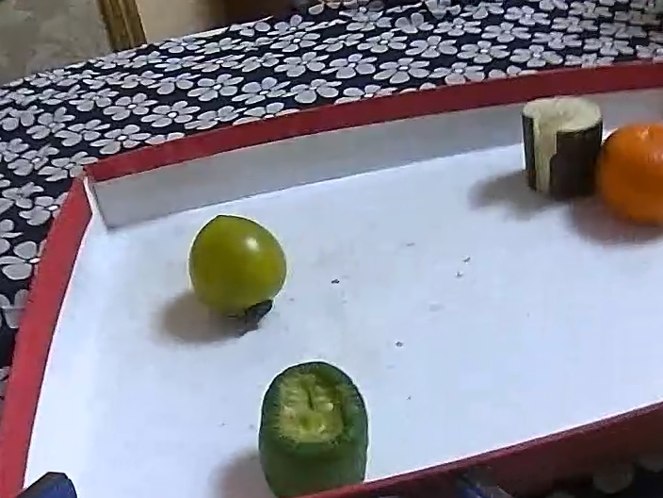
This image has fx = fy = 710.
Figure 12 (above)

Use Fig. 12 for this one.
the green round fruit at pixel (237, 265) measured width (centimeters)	4
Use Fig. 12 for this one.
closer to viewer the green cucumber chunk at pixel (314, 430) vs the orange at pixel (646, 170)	green cucumber chunk
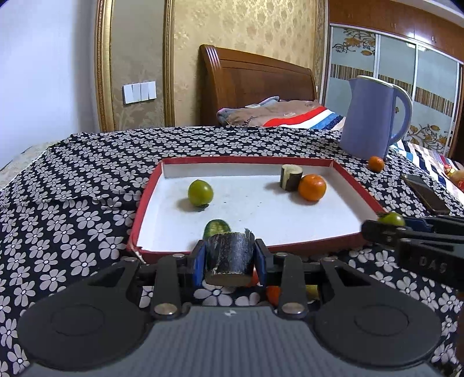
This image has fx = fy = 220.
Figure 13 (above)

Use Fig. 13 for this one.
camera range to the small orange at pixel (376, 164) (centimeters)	44
